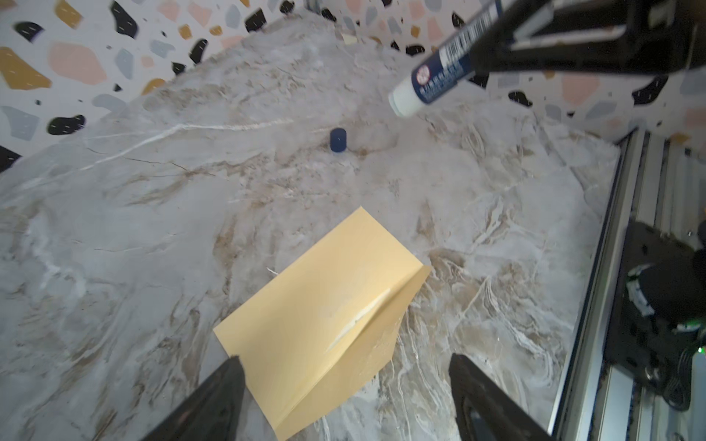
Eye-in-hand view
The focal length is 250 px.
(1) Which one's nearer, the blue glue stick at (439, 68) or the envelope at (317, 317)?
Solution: the blue glue stick
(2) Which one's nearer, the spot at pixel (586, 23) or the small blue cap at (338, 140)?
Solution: the spot at pixel (586, 23)
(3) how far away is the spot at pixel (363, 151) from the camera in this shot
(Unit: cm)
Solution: about 38.4cm
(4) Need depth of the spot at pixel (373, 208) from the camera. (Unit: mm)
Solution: about 337mm
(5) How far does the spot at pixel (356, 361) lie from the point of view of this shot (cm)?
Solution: about 25.2cm
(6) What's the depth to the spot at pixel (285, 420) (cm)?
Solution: about 22.8cm
